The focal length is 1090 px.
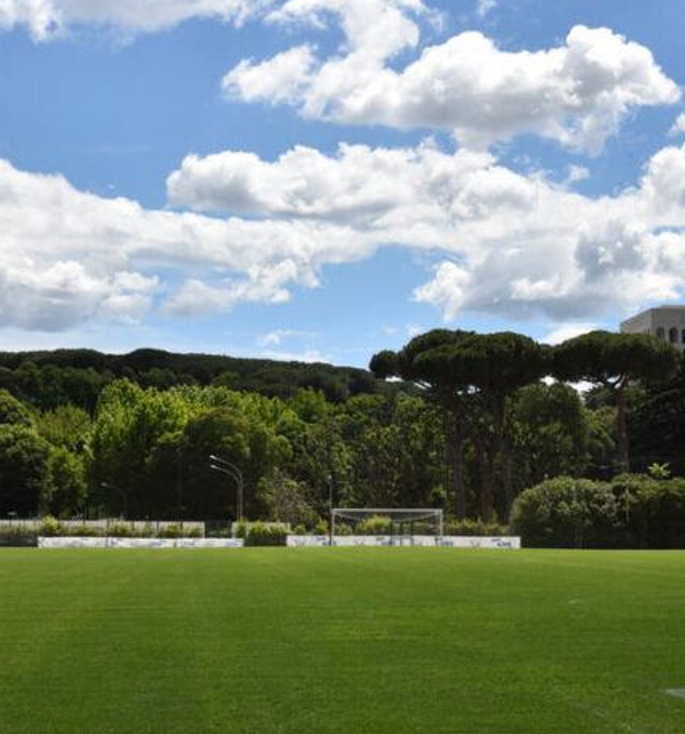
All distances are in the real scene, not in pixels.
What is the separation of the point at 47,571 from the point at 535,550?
107 feet

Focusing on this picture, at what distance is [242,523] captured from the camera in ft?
229

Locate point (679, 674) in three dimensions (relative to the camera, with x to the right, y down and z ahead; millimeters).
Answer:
(3271, 2985, 10500)

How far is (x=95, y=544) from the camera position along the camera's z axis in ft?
212

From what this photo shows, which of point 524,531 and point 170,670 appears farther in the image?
point 524,531

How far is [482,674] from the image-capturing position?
34.1ft

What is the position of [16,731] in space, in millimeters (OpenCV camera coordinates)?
(-2325, 2607, 7806)

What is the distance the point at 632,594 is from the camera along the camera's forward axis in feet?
69.2

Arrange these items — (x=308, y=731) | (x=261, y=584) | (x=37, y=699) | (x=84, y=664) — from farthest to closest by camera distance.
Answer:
(x=261, y=584)
(x=84, y=664)
(x=37, y=699)
(x=308, y=731)

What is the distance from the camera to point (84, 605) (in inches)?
721

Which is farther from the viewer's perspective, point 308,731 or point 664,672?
point 664,672

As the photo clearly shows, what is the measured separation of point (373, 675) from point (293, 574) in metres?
18.3

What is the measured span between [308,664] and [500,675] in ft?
6.47

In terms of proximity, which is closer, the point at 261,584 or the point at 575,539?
the point at 261,584

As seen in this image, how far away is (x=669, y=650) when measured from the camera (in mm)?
12333

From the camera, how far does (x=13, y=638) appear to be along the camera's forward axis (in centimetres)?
1337

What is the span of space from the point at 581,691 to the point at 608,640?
4.04 metres

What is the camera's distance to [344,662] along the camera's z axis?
1114 centimetres

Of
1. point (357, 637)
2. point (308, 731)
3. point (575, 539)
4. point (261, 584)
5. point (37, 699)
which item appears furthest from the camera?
point (575, 539)

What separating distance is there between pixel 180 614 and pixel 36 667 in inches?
224

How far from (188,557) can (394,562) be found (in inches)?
386

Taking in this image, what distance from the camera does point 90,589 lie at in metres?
22.4

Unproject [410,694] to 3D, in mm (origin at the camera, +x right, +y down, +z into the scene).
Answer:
(581, 2802, 9272)
